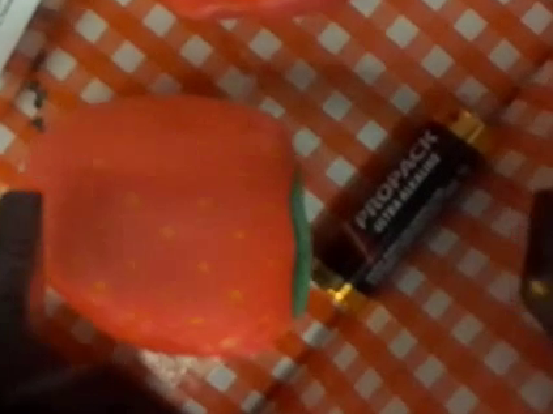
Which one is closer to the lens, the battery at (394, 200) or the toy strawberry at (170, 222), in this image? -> the toy strawberry
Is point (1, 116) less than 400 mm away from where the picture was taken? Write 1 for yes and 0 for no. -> 1
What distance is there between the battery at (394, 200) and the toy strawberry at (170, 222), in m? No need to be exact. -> approx. 0.06 m
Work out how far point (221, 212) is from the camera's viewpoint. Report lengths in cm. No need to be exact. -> approx. 17 cm
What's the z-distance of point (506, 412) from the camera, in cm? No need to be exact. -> approx. 17 cm
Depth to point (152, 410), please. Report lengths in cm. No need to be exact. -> approx. 10 cm
